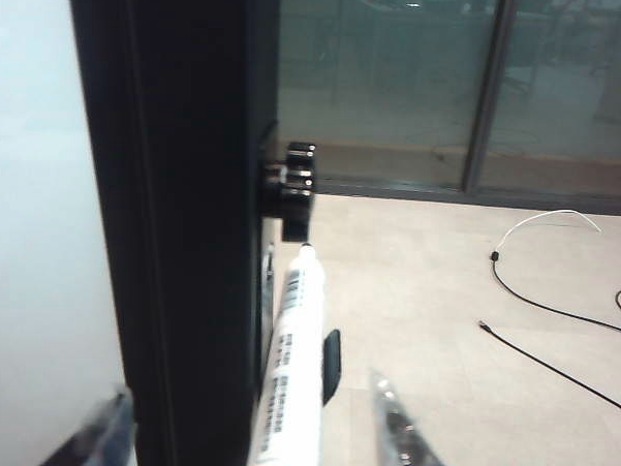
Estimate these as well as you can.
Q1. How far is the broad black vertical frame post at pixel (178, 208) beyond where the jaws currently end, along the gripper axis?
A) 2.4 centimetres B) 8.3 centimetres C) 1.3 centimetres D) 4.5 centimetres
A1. C

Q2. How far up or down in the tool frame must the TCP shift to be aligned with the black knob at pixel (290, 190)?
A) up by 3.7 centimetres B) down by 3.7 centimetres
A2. A

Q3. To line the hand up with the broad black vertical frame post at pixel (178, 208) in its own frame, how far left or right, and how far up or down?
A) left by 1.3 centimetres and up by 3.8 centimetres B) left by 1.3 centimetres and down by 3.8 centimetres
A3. A

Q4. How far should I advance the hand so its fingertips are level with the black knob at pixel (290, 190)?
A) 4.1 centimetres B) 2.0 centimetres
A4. B

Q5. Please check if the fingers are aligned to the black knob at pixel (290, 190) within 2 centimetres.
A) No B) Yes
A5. A

